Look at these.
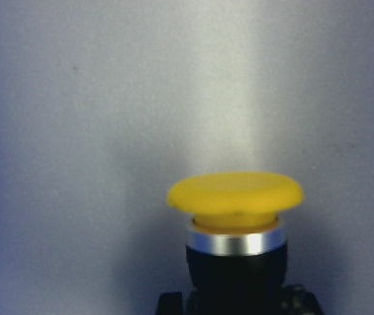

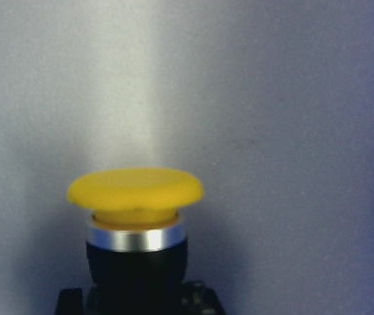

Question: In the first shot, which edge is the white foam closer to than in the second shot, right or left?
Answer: right

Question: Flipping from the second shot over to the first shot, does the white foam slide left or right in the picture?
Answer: right

